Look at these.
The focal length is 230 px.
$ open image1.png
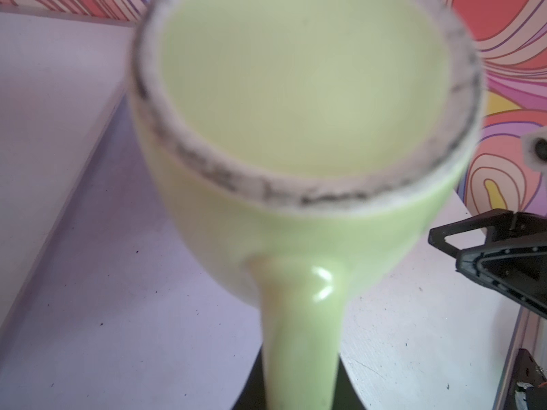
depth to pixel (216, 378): 21.4 cm
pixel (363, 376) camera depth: 26.6 cm
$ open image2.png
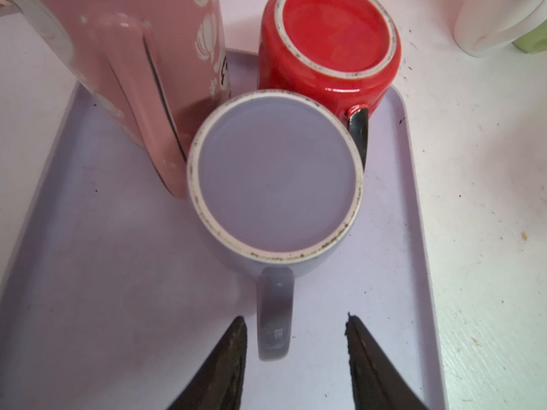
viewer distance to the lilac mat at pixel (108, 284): 15.9 cm
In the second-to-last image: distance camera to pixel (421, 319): 33.3 cm
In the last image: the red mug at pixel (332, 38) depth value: 12.1 cm
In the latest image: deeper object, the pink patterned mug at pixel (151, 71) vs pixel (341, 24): pixel (341, 24)
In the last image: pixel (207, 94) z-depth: 14.4 cm
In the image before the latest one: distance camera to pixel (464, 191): 57.0 cm
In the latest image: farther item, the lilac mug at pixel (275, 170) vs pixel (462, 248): pixel (462, 248)
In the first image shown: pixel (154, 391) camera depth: 19.7 cm
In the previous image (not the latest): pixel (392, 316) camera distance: 31.6 cm
